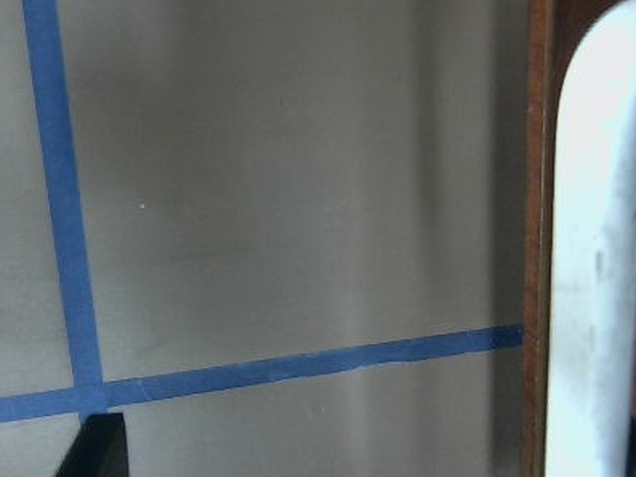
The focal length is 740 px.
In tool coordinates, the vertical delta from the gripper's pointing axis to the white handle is 7.6 cm up.
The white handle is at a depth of 12.8 cm.
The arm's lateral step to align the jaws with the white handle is 4.5 cm to the right.
